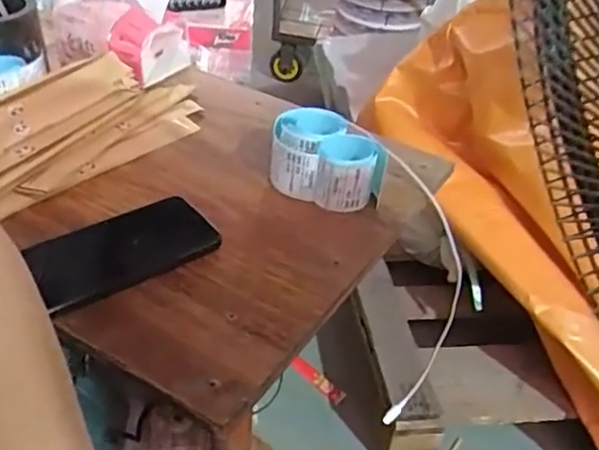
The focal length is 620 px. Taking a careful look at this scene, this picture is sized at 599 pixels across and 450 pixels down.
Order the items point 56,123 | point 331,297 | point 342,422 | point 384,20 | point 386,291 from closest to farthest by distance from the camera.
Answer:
point 331,297, point 56,123, point 342,422, point 386,291, point 384,20

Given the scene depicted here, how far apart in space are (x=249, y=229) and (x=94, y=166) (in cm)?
17.3

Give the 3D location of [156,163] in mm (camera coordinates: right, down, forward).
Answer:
(-147, -63, 634)

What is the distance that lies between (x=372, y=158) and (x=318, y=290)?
0.483ft

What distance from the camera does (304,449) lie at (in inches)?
41.80

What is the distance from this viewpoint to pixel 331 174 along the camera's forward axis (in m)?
0.57

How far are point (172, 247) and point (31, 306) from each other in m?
0.20

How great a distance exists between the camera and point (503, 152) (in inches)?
44.17

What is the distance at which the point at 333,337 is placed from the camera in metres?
1.25

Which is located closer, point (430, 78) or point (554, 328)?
point (554, 328)

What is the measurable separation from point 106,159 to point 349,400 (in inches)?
30.15

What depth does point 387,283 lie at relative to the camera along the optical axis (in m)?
1.31

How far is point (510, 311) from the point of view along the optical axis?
1.19 meters

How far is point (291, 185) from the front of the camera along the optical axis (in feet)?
1.96

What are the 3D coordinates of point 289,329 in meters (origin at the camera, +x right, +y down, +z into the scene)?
(-0.007, 0.079, 0.464)

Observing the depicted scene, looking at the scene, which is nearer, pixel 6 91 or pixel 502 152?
pixel 6 91

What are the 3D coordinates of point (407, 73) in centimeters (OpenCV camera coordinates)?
(20.9, -29.3, 120.2)

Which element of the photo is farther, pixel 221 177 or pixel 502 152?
pixel 502 152

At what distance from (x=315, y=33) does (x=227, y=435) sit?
212.7 centimetres

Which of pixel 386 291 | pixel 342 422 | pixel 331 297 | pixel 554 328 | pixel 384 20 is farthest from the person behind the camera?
pixel 384 20

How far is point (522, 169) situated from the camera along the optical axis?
1.13 m

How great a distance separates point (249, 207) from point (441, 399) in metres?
0.62

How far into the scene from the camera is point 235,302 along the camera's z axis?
47.8 centimetres
